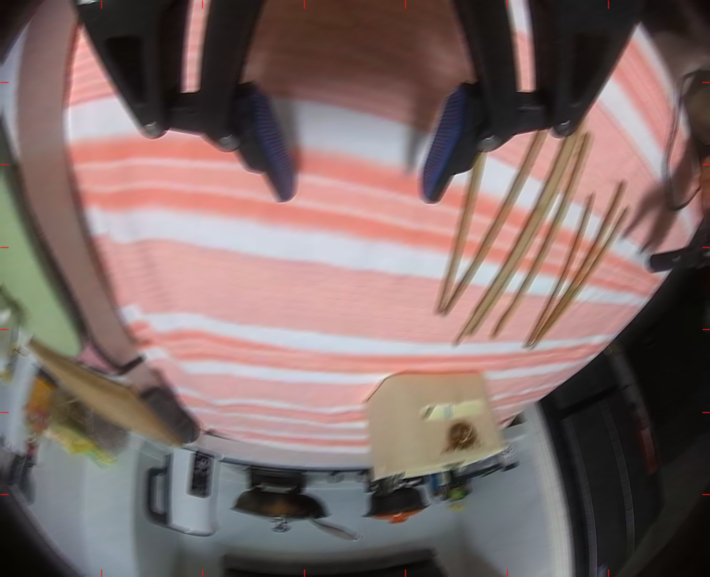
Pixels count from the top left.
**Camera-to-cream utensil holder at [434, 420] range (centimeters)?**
27.5

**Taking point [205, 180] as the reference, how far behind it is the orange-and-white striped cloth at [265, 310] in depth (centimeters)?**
8.0

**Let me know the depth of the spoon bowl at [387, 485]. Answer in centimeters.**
29.1

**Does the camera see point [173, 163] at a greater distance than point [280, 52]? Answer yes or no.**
Yes

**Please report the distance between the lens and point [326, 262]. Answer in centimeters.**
19.2

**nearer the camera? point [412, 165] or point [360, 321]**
point [412, 165]

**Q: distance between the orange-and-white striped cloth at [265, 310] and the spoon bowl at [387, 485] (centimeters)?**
29.9

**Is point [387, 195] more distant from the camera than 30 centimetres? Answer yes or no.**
No

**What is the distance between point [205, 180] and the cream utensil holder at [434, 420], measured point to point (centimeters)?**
32.1

